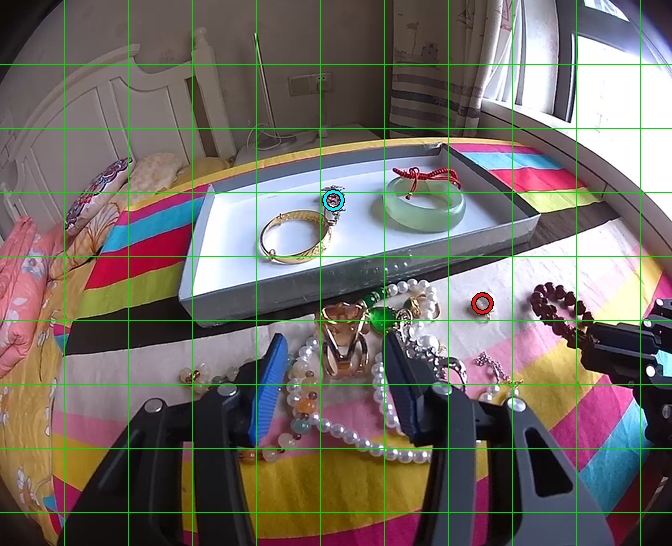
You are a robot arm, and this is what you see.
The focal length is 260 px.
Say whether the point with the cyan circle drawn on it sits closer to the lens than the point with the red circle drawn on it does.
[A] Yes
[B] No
B

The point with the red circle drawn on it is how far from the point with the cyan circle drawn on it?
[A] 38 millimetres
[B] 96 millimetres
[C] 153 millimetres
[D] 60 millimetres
C

